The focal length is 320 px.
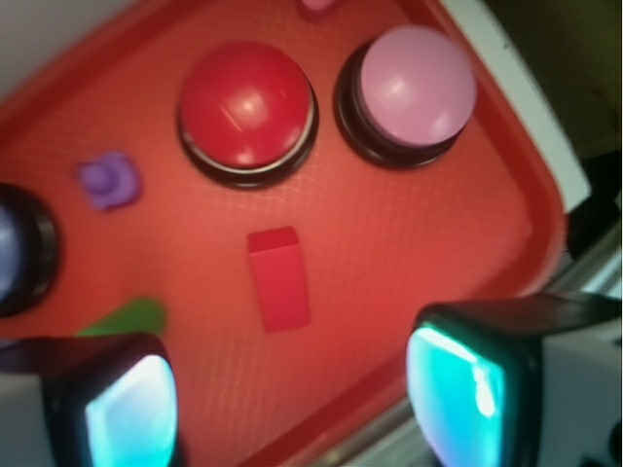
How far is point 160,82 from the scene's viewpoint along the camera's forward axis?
205 millimetres

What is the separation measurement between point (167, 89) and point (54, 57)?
0.08 metres

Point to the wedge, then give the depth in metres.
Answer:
(278,276), 0.193 metres

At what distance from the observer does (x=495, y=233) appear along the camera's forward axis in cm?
22.1

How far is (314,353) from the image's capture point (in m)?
0.21

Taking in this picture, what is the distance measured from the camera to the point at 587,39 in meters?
0.21

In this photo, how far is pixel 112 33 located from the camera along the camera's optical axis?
0.19m

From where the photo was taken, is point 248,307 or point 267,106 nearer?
point 267,106

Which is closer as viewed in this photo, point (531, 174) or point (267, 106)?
point (267, 106)

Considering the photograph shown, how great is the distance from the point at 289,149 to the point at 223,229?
6.7cm

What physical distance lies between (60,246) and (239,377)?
147 millimetres

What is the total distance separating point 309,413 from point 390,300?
96mm

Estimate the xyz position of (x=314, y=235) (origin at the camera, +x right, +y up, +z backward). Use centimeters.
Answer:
(1.3, 0.1, -21.2)

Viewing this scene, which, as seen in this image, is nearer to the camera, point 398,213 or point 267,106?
point 267,106

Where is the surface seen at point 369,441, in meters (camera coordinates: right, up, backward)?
(0.048, -0.132, -0.202)

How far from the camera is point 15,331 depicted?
0.20 m

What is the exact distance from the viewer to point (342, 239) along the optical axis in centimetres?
21.3

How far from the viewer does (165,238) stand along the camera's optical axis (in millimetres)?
207
